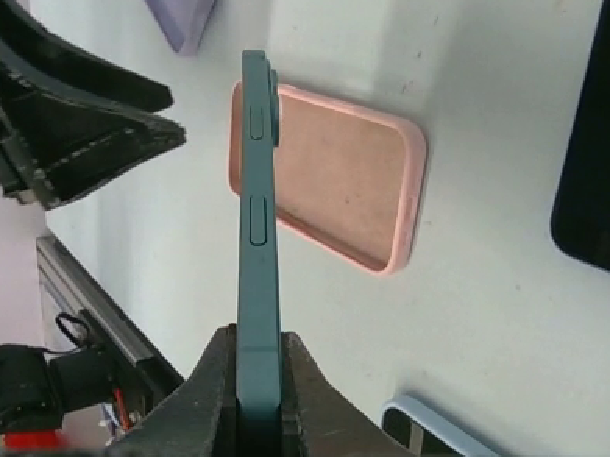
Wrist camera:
> From the camera, how far is pixel (102, 356) (inches)?
Approx. 25.5 inches
> Find the depth of pixel (142, 339). In inches, please.
Approx. 23.9 inches
> In this picture, how far from the camera is pixel (163, 286) (inches)?
Approx. 21.2 inches
> Of pixel (320, 113) and pixel (156, 367), which sits deeper in the scene?
Pixel (156, 367)
